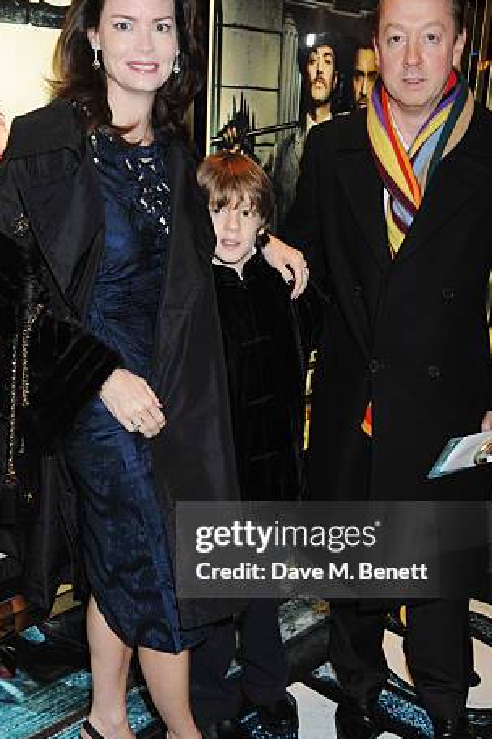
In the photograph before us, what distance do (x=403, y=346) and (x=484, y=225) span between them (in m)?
0.34

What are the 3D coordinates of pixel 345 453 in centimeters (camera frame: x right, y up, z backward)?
(26, -22, -220)

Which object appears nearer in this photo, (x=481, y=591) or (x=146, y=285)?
(x=146, y=285)

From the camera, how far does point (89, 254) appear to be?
5.62 feet

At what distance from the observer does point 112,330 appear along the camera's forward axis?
5.94 ft

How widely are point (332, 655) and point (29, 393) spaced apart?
1.25 meters

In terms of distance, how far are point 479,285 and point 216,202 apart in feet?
2.22

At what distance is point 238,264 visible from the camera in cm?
205

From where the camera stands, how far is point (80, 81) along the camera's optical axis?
5.85ft

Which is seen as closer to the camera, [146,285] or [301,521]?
[146,285]

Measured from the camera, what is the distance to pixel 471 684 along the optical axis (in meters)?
2.46

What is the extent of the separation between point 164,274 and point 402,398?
679 mm

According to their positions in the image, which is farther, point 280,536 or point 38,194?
point 280,536

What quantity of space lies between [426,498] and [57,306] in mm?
1060

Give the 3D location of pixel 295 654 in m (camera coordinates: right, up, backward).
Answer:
(0.16, -0.93, -2.73)

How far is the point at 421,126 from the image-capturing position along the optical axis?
2052mm

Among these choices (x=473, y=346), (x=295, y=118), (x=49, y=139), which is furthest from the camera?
(x=295, y=118)

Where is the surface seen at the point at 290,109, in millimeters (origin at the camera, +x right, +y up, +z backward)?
(168, 984, -3205)

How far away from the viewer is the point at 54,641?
2.80 metres

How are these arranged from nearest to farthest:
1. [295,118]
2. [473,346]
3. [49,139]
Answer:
[49,139], [473,346], [295,118]

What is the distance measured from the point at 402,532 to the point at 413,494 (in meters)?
0.15

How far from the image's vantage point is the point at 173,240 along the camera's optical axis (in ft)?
5.95

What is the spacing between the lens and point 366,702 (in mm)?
2367
